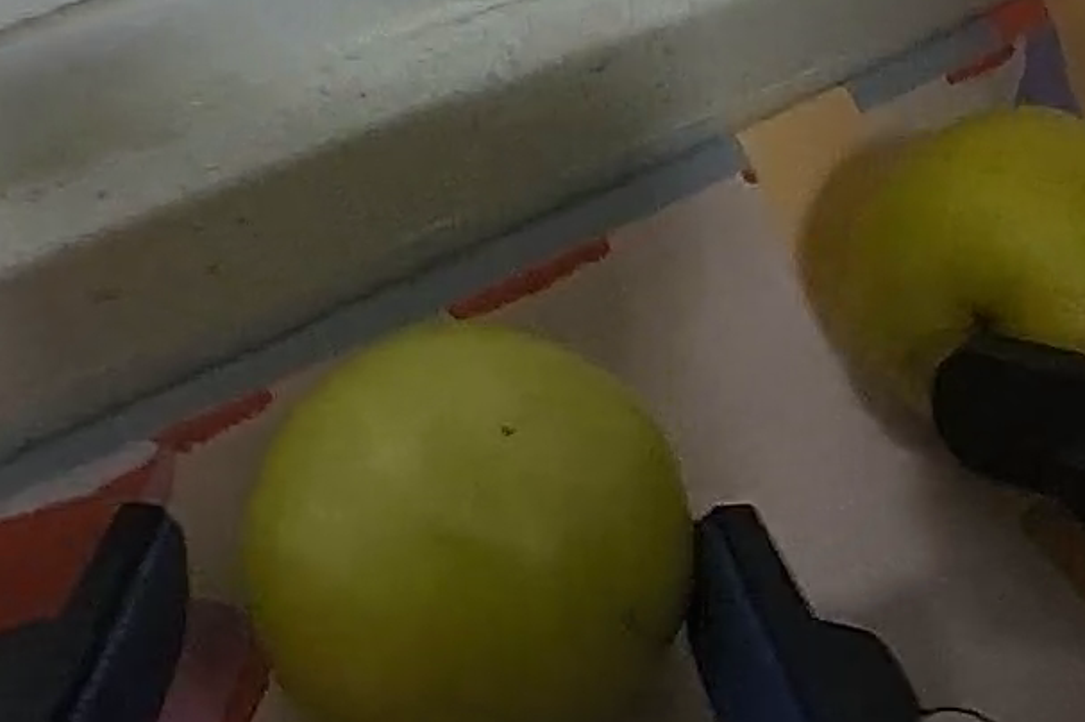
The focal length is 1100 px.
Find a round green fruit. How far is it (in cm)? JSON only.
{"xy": [471, 537], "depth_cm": 9.5}
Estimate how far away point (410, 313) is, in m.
0.148
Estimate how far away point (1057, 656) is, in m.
0.125
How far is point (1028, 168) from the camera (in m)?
0.125
